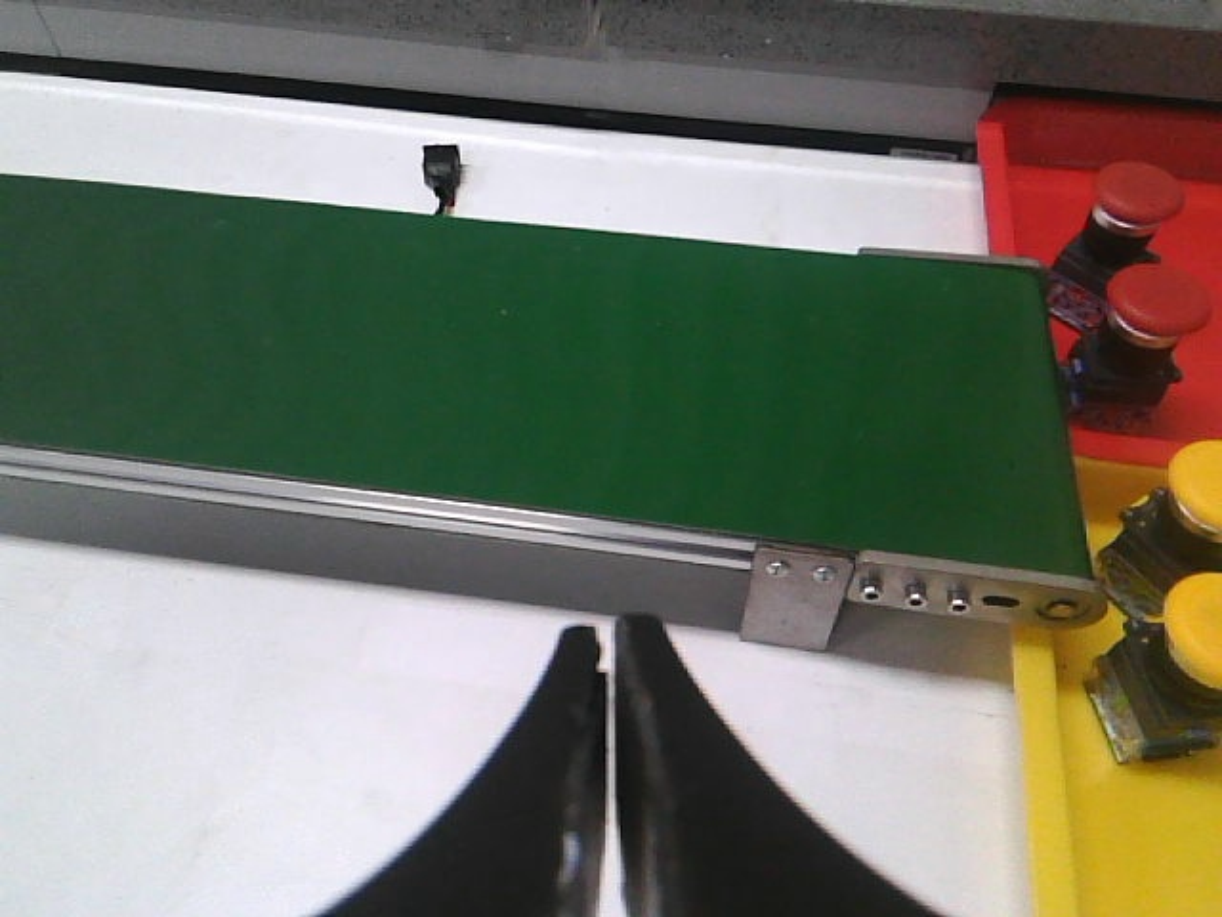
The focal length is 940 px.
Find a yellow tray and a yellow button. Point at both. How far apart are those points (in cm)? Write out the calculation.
Yellow tray: pixel (1127, 839), depth ≈ 32.1 cm
Yellow button: pixel (1194, 600), depth ≈ 29.1 cm
Difference in the image plane ≈ 8.6 cm
Depth difference = 32.1 - 29.1 = 3.0 cm
Distance = √(difference in the image plane² + depth difference²) = √(8.6² + 3.0²) = 9.1 cm
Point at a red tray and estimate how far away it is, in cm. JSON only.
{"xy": [1045, 148], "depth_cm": 53.2}
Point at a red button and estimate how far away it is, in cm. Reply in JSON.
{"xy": [1159, 300], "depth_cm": 36.8}
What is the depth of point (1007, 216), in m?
0.47
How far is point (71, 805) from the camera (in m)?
0.34
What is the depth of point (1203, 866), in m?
0.31
